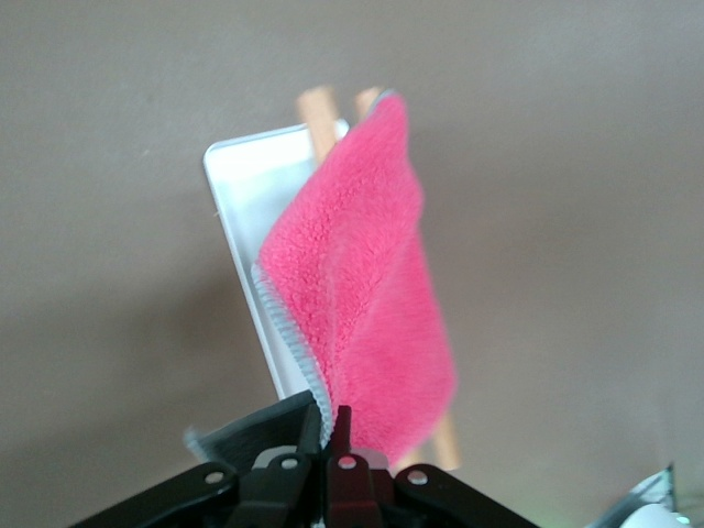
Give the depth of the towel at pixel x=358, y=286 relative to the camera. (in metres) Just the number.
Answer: 0.182
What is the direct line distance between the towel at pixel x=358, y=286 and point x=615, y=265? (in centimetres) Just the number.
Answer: 42.2
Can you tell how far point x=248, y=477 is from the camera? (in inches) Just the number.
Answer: 4.4
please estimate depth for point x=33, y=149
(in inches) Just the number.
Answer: 9.5
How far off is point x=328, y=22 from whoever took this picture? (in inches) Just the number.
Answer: 12.1
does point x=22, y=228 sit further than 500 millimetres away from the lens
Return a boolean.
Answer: False
